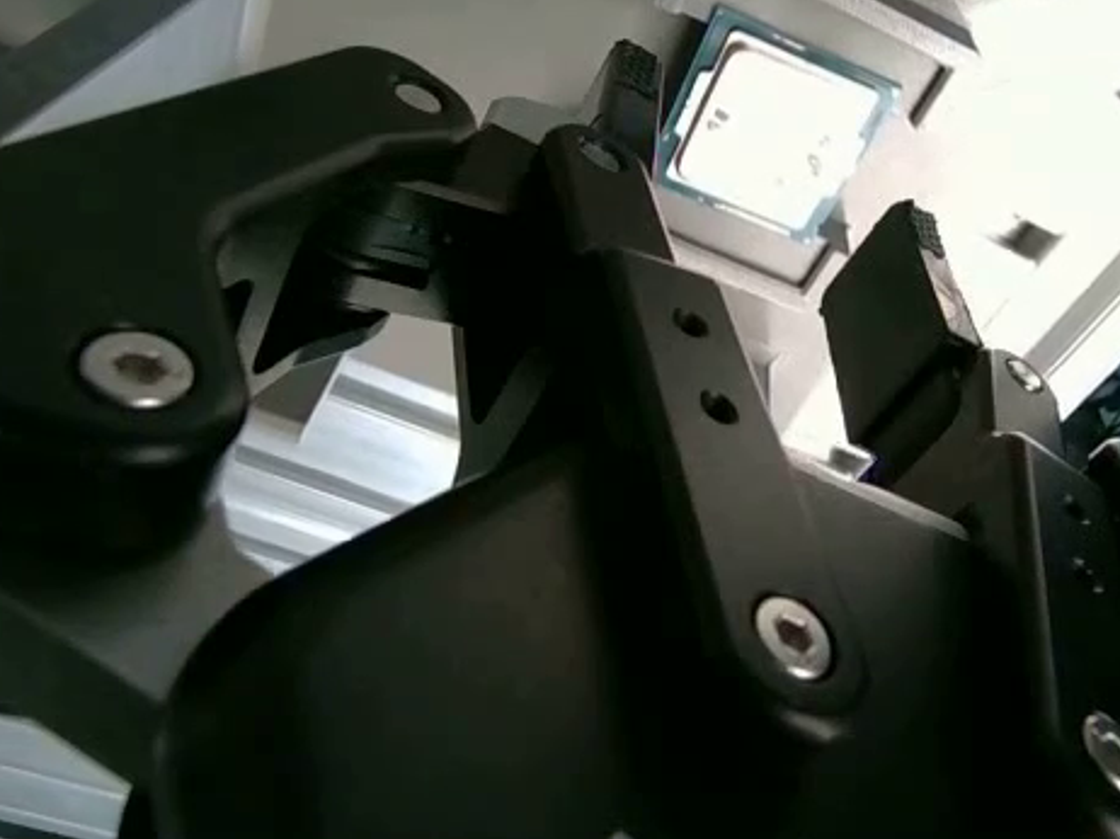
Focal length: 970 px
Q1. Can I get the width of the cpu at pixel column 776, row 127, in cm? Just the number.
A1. 3.7

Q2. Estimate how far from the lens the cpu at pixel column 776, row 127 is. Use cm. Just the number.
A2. 18.1

